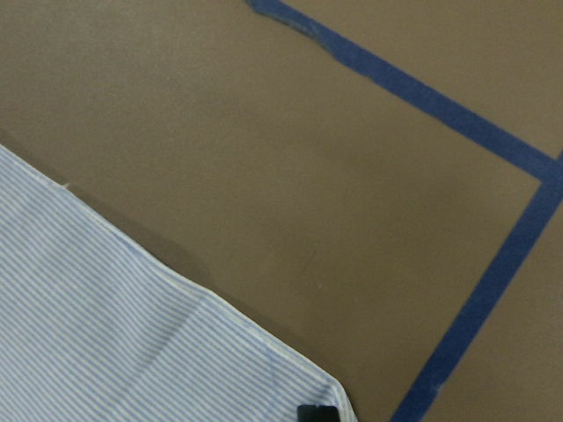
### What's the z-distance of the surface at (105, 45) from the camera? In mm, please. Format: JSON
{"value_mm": 182}

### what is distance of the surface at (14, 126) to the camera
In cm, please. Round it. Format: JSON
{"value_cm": 18}

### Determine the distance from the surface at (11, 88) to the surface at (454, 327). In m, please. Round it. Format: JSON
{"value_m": 0.22}

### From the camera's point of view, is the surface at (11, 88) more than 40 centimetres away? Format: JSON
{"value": false}

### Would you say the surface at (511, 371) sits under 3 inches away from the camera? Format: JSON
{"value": false}

